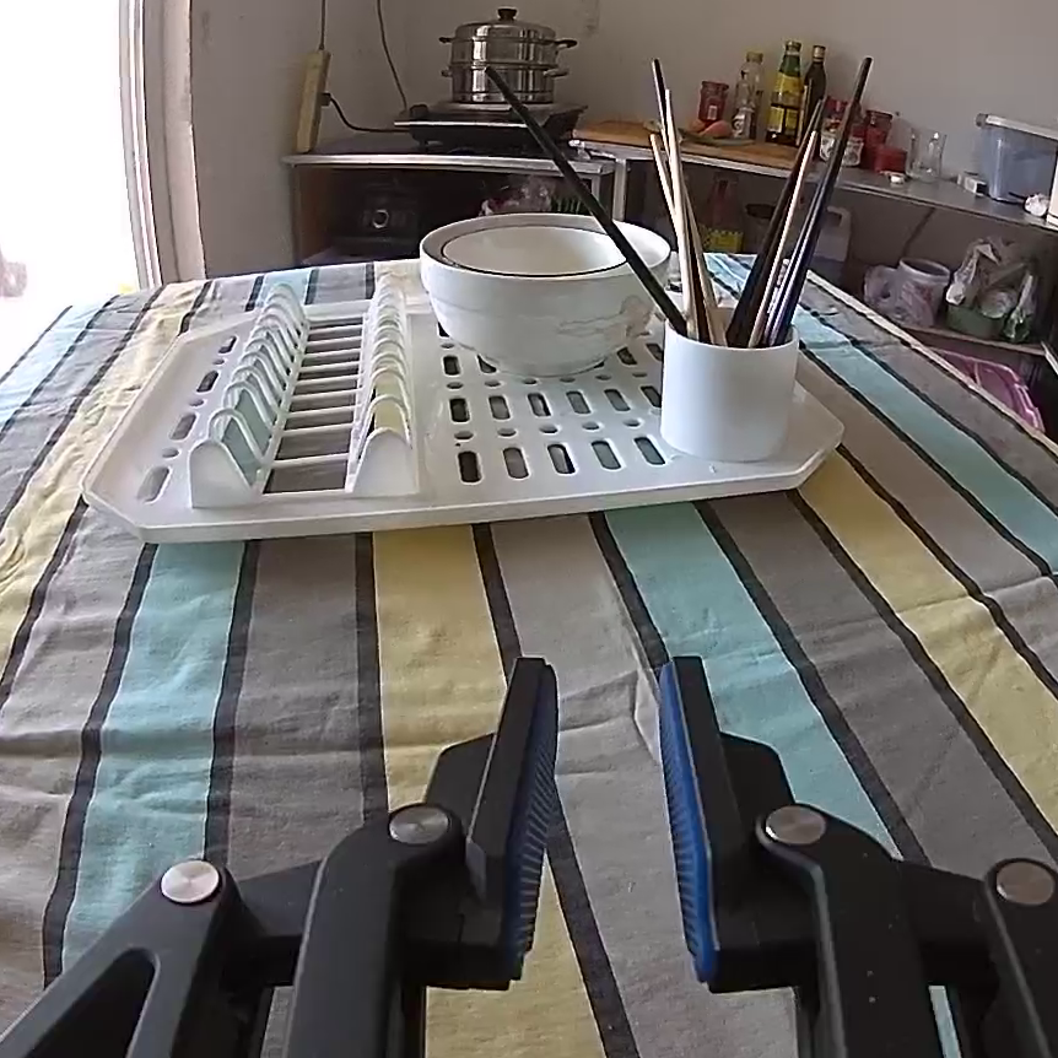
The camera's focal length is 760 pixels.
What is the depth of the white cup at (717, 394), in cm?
37.7
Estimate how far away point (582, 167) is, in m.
1.328
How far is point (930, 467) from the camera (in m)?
0.411
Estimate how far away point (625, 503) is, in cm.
33.4
